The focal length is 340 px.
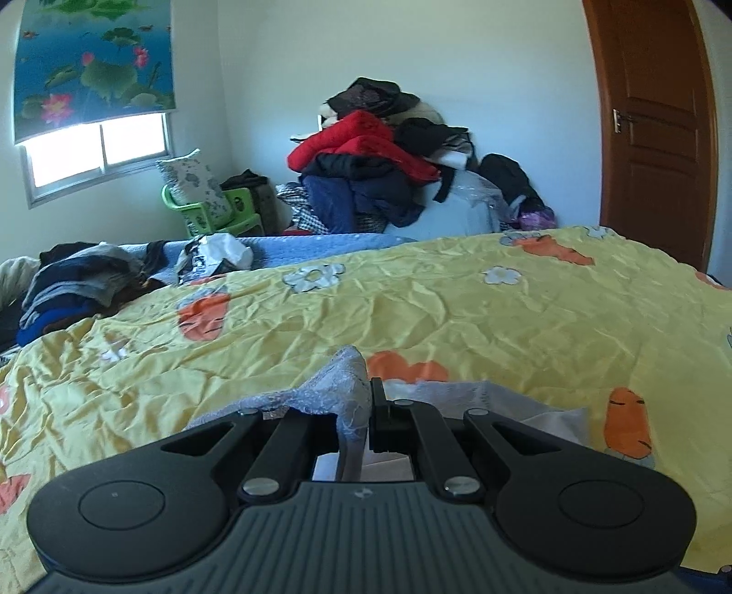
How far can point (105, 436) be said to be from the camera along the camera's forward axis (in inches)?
9.51

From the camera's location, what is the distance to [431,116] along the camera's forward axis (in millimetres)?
1660

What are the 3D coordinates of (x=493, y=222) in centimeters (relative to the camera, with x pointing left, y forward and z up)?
(-60.6, 146.6, 37.5)

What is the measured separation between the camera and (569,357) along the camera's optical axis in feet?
0.944

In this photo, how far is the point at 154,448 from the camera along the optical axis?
65 millimetres

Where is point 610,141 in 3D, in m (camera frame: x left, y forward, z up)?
(-1.400, 1.392, 0.915)

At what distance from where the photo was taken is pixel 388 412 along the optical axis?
9.9cm

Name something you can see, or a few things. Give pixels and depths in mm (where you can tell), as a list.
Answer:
- green chair (241,224): 1887 mm
- brown door (654,128)
- garment (341,389): 99 mm

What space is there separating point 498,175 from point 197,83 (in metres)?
2.253

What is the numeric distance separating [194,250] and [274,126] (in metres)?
1.917

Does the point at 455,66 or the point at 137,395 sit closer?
the point at 137,395

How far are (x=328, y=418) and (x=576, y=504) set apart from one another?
0.066m

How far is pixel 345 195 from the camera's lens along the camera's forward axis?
136.5cm

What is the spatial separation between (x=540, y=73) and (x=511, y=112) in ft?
1.042

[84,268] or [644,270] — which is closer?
[644,270]

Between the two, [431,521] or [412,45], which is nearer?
[431,521]

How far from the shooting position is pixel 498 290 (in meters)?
0.432

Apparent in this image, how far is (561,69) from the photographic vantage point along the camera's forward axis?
1.335m
